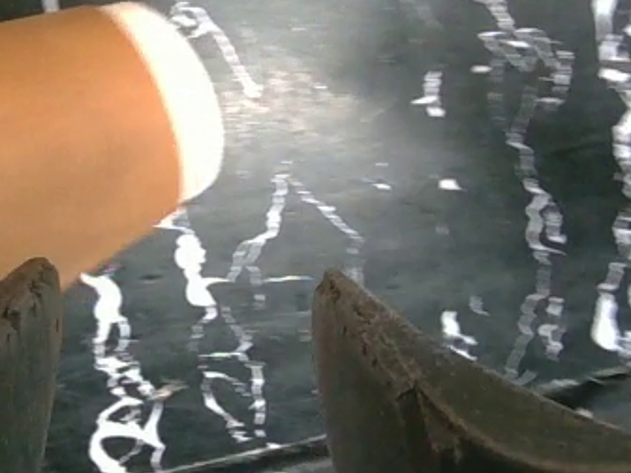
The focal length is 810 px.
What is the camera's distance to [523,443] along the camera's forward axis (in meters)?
0.07

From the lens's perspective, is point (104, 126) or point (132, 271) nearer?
point (104, 126)

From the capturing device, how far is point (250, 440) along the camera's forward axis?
32.6cm

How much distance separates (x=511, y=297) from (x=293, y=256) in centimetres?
9.1

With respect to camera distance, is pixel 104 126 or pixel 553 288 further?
pixel 553 288

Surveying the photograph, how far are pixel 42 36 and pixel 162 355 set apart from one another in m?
0.14

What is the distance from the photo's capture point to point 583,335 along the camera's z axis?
34.9cm

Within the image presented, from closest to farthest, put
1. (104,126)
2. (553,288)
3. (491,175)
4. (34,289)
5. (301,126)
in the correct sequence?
(34,289) → (104,126) → (301,126) → (491,175) → (553,288)

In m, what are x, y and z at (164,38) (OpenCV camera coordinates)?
(-0.043, -0.056, 0.223)

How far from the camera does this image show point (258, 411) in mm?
322

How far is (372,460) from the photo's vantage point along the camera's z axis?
10.1 cm

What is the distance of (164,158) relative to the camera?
210mm

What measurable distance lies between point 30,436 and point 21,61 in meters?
0.10

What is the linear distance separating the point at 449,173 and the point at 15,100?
0.17 m

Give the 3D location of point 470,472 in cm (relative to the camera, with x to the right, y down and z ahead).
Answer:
(1.2, 1.8, 6.8)

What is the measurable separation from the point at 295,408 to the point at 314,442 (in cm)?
2.0

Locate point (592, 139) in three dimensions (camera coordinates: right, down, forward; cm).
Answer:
(10.1, -3.6, 31.5)

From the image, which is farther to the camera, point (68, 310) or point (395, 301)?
point (395, 301)

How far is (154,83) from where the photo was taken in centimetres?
20.9

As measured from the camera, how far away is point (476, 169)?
0.31 meters

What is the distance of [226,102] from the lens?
270 millimetres

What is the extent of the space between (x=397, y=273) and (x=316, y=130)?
2.60 inches

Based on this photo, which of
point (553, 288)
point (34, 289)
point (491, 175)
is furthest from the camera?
point (553, 288)
